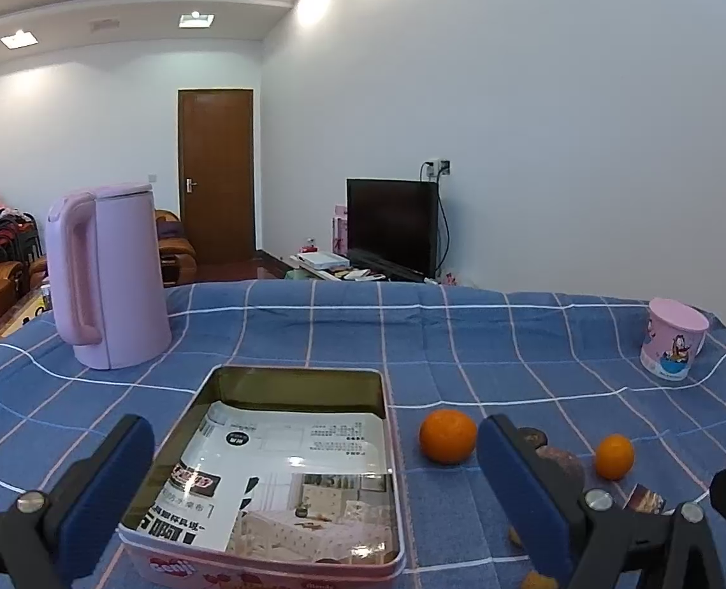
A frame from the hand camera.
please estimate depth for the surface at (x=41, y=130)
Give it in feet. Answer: 9.1
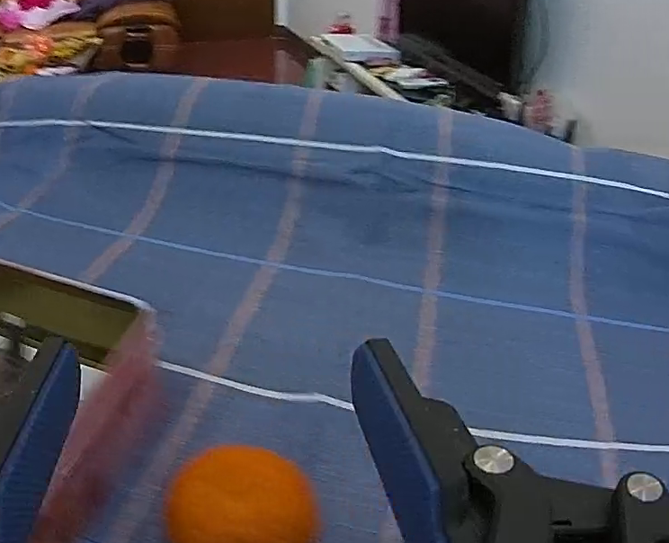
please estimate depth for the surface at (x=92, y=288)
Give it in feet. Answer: 0.7
